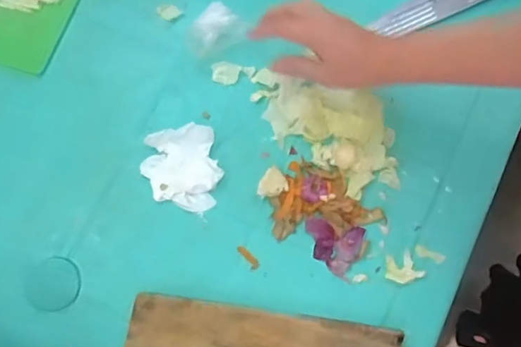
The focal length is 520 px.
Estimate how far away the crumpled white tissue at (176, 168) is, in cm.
54.9
